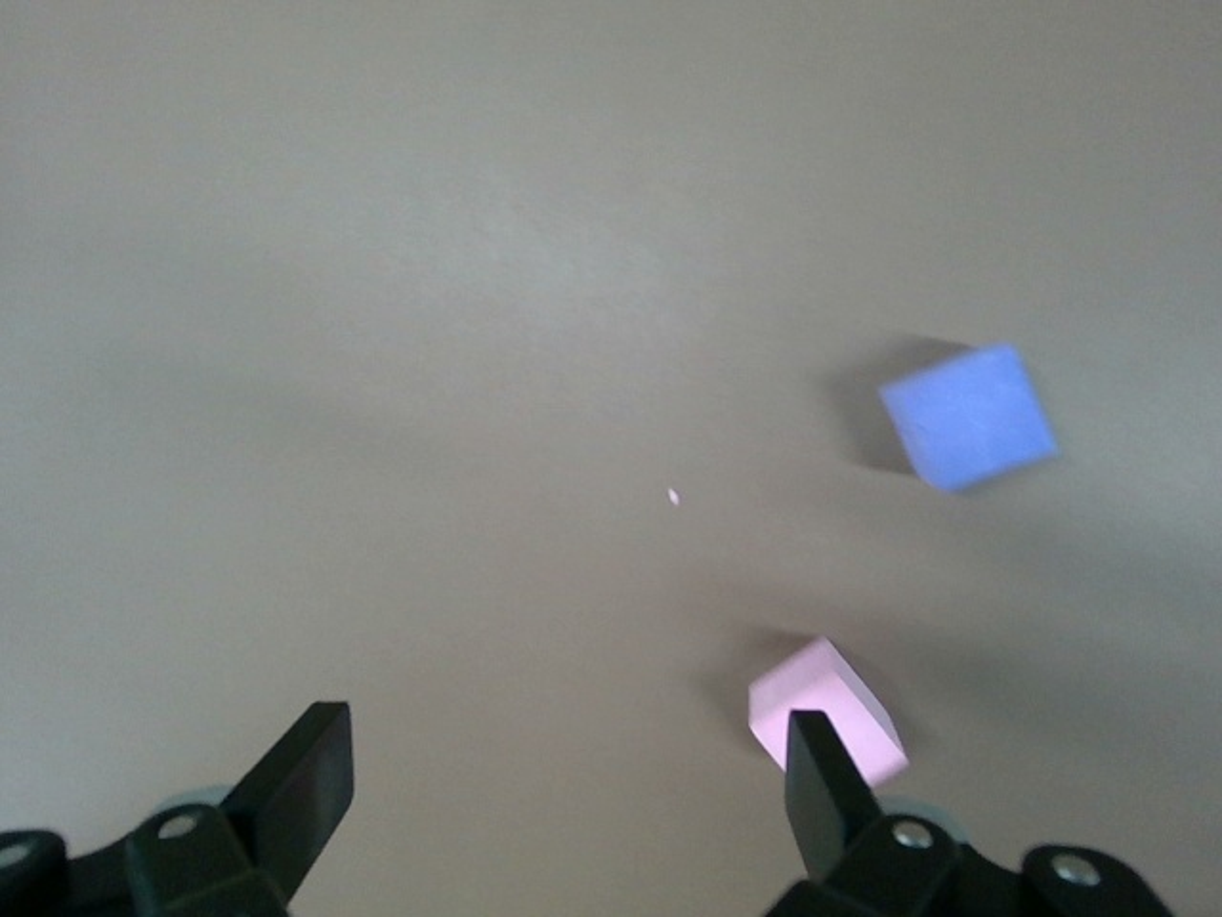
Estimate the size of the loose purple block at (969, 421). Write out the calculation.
Real span ≈ 6.4 cm
Endpoints: (945, 362), (992, 477)
Apparent span = √((992 − 945)² + (477 − 362)²) = 124 px
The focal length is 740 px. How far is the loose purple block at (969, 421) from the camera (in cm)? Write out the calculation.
Distance from the camera = focal length × real span / apparent span = 740 × 6.4 / 124 = 38.2 cm
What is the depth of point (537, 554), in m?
0.49
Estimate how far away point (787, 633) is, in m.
0.47
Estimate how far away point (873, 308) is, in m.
0.44
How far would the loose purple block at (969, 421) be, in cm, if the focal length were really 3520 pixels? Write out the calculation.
Distance from the camera = focal length × real span / apparent span = 3520 × 6.4 / 124 = 181.7 cm
